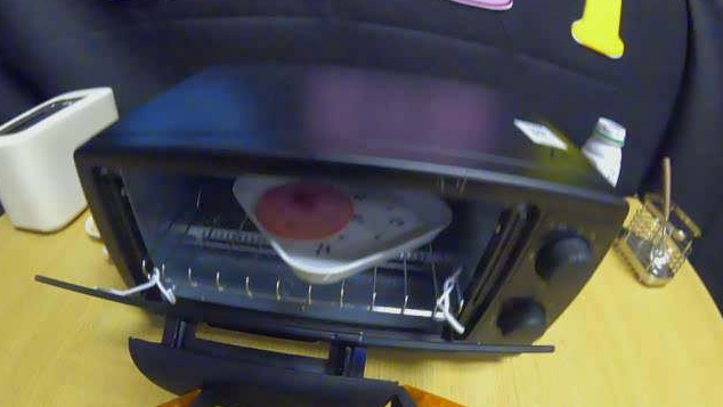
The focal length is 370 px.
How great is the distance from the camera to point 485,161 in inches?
6.92

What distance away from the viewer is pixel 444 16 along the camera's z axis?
1.796 ft

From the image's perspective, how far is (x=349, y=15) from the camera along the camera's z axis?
0.534m

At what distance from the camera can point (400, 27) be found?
555mm

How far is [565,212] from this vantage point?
17.1cm

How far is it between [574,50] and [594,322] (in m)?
0.584

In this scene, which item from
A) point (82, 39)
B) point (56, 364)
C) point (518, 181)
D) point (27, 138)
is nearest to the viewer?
point (518, 181)

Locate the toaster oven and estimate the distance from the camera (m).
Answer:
[351, 151], 0.167 m

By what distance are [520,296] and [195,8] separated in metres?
0.622

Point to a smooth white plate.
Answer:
(363, 236)

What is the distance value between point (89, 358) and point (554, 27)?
862 millimetres

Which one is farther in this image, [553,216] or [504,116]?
[504,116]

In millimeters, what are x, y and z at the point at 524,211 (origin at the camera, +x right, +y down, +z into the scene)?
(82, 2, 176)

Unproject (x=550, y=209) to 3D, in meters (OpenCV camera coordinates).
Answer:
(0.094, 0.001, 0.170)

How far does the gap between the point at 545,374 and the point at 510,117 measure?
232mm

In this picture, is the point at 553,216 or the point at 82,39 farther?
the point at 82,39

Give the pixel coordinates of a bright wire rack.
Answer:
(294, 282)

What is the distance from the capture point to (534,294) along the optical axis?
0.665ft

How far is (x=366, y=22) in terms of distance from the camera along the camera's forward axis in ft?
1.785

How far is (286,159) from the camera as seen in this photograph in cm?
15.7
